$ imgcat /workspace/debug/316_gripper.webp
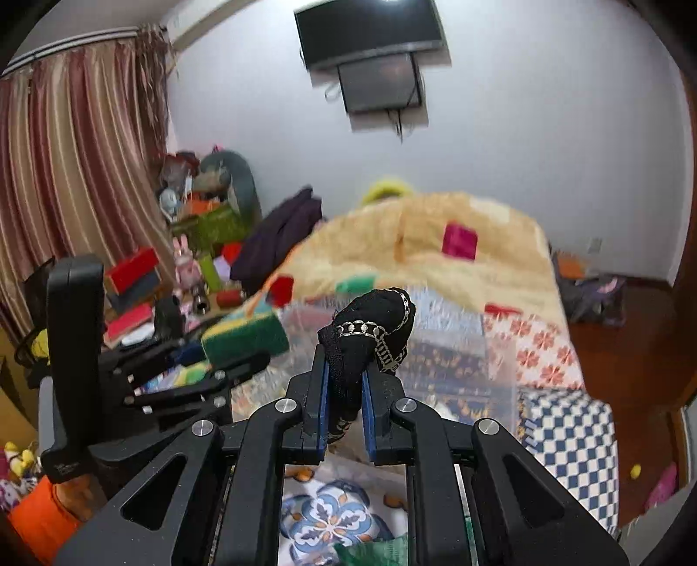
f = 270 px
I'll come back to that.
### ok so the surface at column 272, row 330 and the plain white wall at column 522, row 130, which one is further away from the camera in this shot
plain white wall at column 522, row 130

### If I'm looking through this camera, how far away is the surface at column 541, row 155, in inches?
37.5

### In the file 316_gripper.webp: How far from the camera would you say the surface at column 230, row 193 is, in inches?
62.7

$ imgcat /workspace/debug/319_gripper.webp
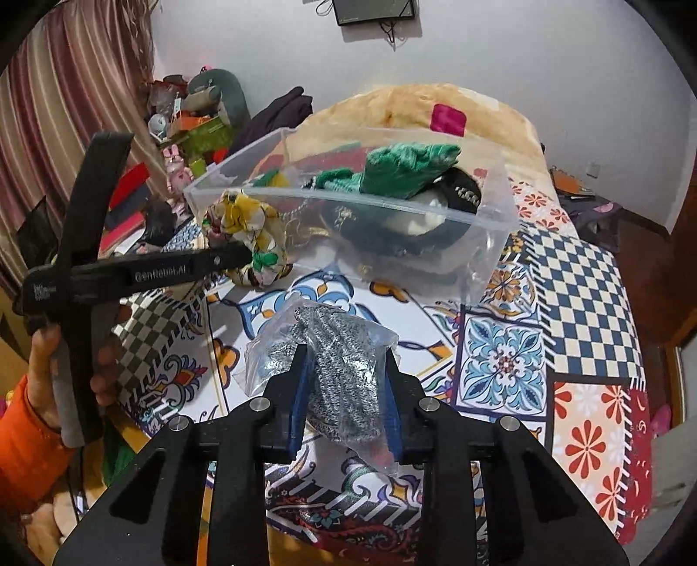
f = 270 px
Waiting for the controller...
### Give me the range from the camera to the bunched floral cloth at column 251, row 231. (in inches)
7.1

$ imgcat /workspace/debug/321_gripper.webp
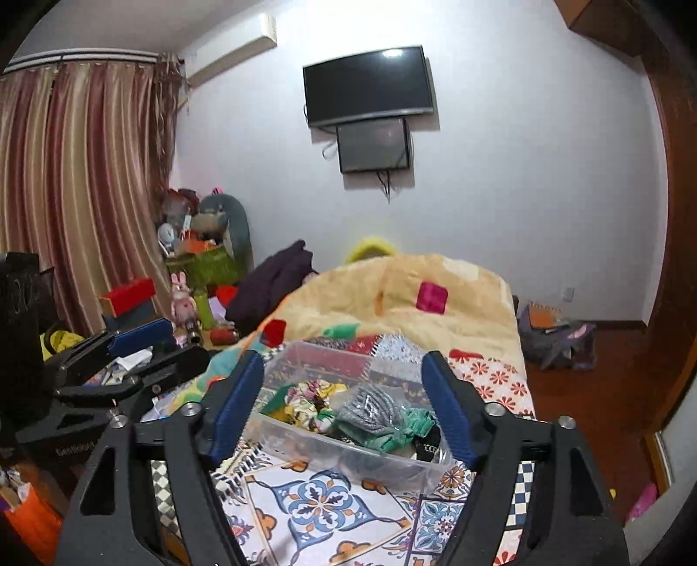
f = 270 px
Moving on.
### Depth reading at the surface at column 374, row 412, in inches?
9.9

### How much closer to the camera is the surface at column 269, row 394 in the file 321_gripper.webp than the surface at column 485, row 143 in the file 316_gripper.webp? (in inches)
28.2

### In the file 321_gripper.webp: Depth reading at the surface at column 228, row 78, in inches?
57.0

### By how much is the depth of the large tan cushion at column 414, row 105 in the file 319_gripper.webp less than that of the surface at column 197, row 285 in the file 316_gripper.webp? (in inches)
20.2

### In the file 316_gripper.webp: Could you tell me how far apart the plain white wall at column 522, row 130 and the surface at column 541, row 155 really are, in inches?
6.3

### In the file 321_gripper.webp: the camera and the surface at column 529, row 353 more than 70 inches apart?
no

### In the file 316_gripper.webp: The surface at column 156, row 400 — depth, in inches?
4.4

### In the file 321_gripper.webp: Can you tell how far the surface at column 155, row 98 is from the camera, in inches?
53.9

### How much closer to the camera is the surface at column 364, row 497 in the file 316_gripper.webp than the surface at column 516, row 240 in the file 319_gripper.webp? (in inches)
1.2

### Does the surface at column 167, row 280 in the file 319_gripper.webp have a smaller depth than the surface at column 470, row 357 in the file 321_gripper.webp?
yes

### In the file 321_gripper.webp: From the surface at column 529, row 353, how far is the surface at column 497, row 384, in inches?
38.8

